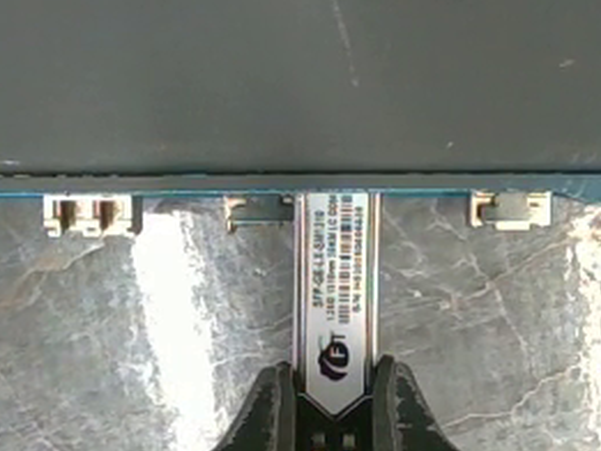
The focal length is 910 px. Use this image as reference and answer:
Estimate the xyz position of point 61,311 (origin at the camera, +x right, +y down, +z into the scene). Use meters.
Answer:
(-0.046, 0.017, 0.176)

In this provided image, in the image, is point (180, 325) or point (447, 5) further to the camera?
point (180, 325)

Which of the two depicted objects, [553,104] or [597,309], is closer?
[553,104]

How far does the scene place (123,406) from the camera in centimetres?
17.7

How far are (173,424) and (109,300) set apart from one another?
0.090 feet

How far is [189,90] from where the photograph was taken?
12.9 centimetres

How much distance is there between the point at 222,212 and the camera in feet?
0.569

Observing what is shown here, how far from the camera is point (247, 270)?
174 millimetres

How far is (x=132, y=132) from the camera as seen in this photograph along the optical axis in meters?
0.130

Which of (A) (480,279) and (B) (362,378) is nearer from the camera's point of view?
(B) (362,378)

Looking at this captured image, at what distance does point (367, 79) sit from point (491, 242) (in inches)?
2.23

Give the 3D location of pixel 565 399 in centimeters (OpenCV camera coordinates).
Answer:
(5.2, 3.4, 17.3)

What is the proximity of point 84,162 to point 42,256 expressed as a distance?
0.167 ft

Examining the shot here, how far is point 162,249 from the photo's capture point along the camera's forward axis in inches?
6.87

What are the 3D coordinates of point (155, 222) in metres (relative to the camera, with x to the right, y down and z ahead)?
(-0.027, 0.000, 0.174)

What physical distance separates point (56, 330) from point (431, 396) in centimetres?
7.4

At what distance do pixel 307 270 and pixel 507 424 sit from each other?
0.062 m

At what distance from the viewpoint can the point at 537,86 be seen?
12.8 centimetres

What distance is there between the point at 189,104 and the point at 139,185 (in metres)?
0.014

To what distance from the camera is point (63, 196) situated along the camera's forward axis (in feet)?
0.459

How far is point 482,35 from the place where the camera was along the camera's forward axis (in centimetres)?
12.7
